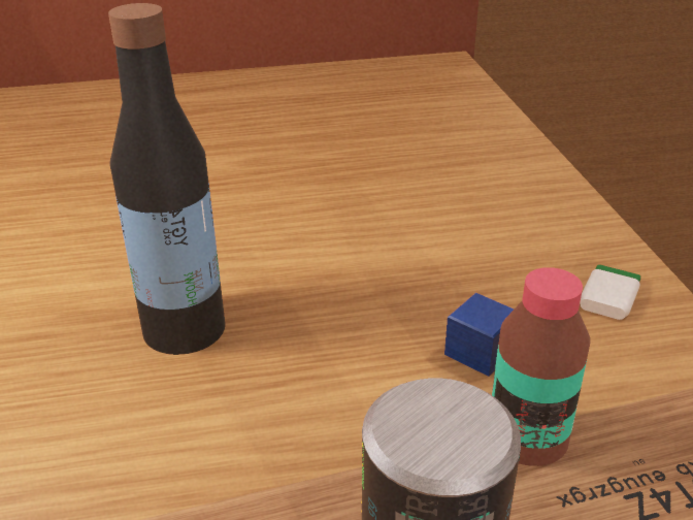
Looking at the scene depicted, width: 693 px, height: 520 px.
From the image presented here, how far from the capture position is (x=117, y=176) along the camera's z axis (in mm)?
490

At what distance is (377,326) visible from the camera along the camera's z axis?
22.97 inches

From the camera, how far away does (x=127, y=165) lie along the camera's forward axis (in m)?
0.482

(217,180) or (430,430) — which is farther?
(217,180)

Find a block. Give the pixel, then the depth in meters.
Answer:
[475, 332], 0.526 meters

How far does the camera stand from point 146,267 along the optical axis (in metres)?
0.520

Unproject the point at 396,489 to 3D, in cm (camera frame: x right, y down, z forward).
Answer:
(2.0, 9.1, 31.7)

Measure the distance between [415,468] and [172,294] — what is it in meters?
0.264

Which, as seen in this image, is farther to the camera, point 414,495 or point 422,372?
point 422,372

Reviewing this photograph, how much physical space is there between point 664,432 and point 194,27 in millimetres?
728

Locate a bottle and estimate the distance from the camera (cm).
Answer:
(163, 193), 48.7 cm

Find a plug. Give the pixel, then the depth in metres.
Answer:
(611, 292), 0.596 metres

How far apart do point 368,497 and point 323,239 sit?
14.25 inches

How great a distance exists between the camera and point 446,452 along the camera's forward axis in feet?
1.055

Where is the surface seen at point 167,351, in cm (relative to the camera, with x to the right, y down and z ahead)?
(-12.5, 6.4, 55.8)

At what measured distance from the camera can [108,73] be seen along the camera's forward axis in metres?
0.987

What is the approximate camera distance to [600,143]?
95.31 inches

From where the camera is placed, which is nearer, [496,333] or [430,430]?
[430,430]

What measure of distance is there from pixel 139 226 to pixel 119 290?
13.7 cm

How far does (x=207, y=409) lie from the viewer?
51.4 centimetres
